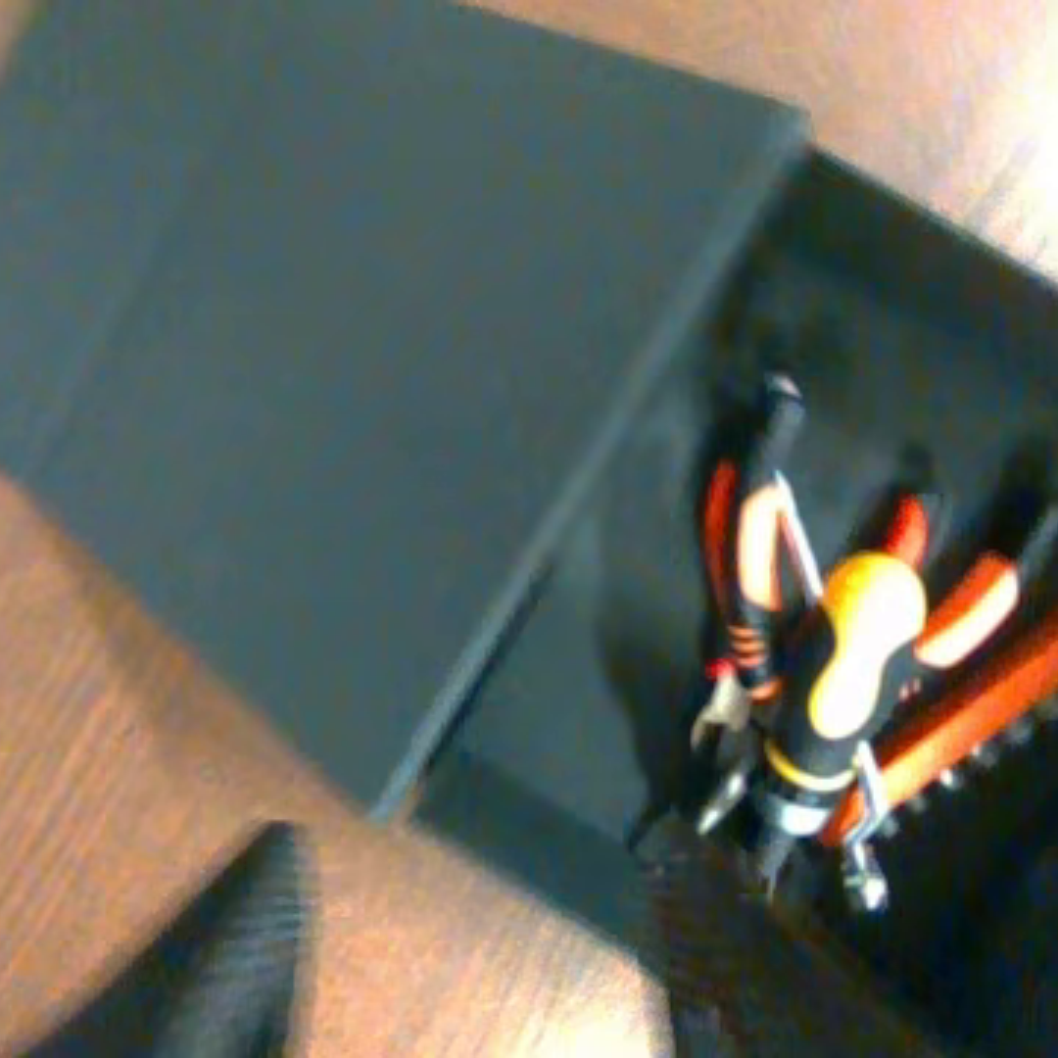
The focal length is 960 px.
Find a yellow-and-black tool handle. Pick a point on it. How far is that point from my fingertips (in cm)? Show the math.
Where the fingertips would meet: pixel (474, 868), depth ≈ 9.5 cm
Yellow-and-black tool handle: pixel (865, 621), depth ≈ 24.8 cm
Ahead = object depth - fingertip depth = 24.8 - 9.5 = 15.3 cm
Right of the fingertips ≈ 10.0 cm
Down from the fingertips ≈ -1.0 cm
Straight-line distance = √(ahead² + right² + down²) = √(15.3² + 10.0² + (-1.0)²) = 18.3 cm
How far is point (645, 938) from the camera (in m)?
0.26
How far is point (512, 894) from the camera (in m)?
0.32
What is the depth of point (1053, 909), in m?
0.27
